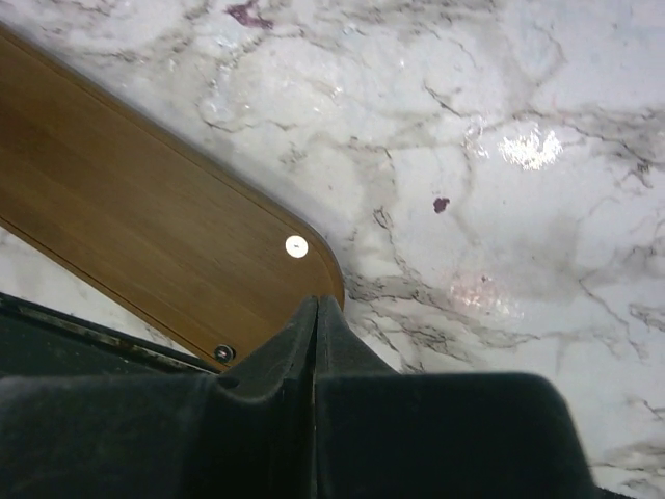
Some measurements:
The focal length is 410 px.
By my estimate, point column 291, row 213 is 21.6 centimetres from the camera.
Measured in 3D, the distance from point column 43, row 22 to point column 72, row 311 is 17.9 centimetres.
The camera is separated from point column 286, row 182 by 23.7 centimetres.
The z-distance from the camera to point column 567, row 260 is 22.6 centimetres.
The depth of point column 43, row 22 is 23.4 centimetres.
Ranking point column 72, row 311 and point column 32, row 161 by depth, the farther comes out as point column 72, row 311.
The z-distance from the camera to point column 602, row 367 is 23.6 centimetres.
